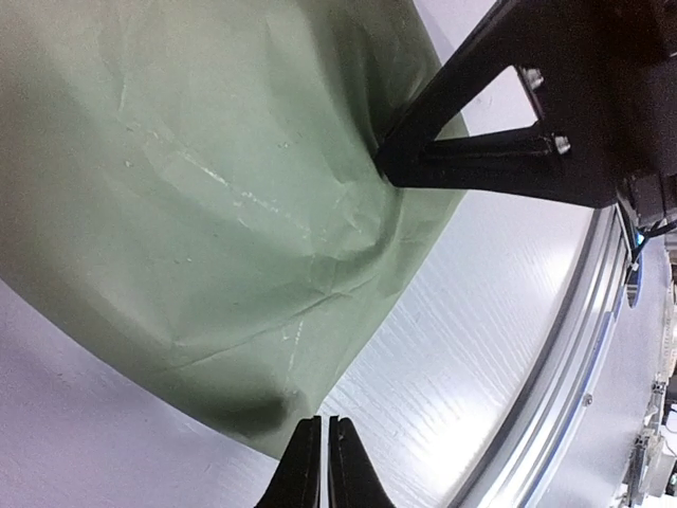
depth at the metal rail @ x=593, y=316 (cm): 23.1
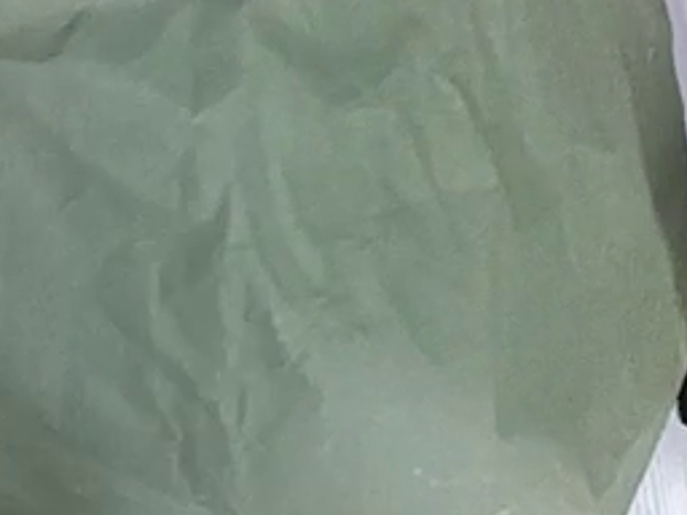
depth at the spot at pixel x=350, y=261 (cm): 15.2
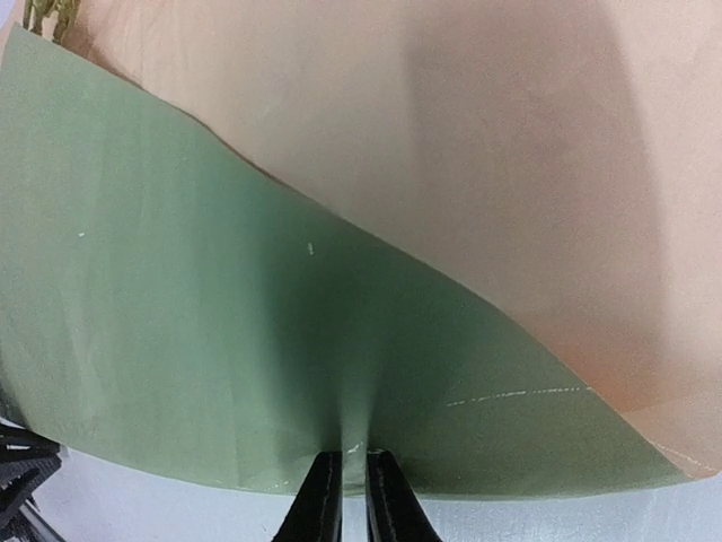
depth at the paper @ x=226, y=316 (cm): 10.2
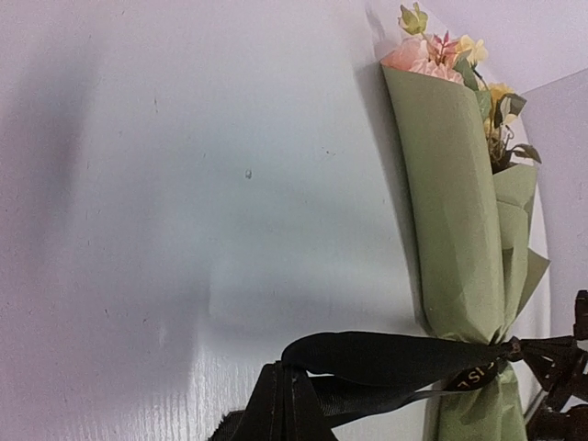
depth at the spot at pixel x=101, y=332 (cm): 11.1
